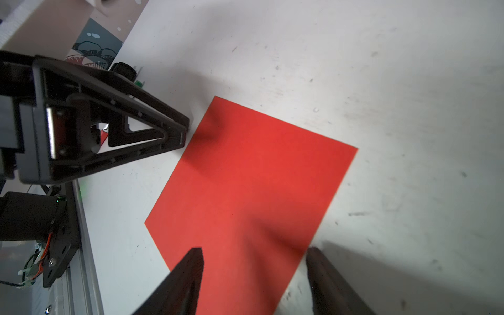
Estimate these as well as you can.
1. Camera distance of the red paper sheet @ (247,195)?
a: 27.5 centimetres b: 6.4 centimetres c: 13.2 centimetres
c
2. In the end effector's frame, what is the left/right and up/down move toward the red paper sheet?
Left: 0.5 centimetres, up: 0.4 centimetres
